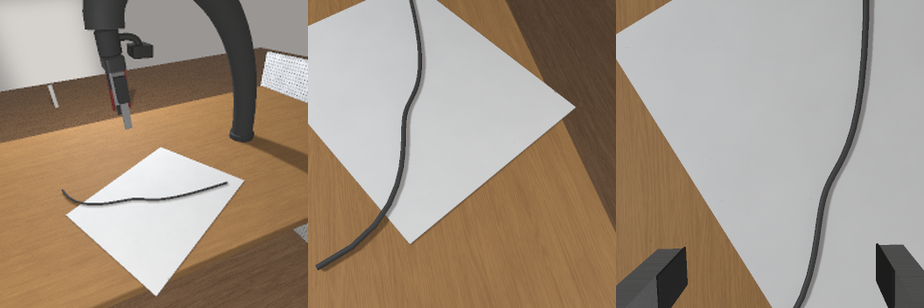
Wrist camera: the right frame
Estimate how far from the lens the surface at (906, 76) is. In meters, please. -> About 0.356 m from the camera.
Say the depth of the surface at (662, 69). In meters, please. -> About 0.378 m from the camera.
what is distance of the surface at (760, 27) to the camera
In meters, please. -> Estimated at 0.366 m.
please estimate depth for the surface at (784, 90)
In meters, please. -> The camera is 0.368 m from the surface at (784, 90).
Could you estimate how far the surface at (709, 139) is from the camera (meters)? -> About 0.378 m.
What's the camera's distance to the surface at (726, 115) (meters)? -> Its depth is about 0.375 m.
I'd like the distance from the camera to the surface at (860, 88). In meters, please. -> Maybe 0.354 m.
